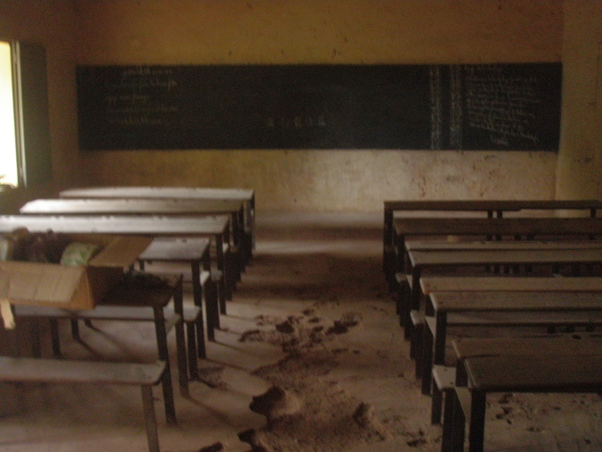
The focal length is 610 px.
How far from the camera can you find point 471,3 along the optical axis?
6238mm

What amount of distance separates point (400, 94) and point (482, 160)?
1116 mm

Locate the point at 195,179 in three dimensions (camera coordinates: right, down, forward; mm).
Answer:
(-1150, -509, 6590)

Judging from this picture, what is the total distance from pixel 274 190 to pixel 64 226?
360 centimetres

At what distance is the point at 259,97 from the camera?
6.46 metres

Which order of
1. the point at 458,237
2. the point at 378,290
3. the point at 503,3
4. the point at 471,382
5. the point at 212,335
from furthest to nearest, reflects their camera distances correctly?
the point at 503,3
the point at 458,237
the point at 378,290
the point at 212,335
the point at 471,382

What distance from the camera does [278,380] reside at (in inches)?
105

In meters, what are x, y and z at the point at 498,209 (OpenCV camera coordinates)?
(1.28, -0.11, 3.93)

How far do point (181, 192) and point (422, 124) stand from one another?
2.90 metres

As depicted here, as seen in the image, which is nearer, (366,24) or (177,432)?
(177,432)

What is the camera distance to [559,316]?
255cm

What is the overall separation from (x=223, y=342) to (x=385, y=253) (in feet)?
4.87

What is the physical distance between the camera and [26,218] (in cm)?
342

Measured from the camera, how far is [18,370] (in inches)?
82.2

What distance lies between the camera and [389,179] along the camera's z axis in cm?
654

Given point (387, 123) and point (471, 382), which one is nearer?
point (471, 382)

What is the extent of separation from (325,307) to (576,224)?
1496mm

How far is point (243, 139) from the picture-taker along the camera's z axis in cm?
654

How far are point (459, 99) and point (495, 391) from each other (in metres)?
5.29

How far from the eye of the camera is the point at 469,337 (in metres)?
3.17

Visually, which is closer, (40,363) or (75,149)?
(40,363)

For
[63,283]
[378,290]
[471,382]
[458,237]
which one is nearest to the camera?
[471,382]

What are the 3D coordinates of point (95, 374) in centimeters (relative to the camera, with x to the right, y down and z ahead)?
(-69, 50, 205)
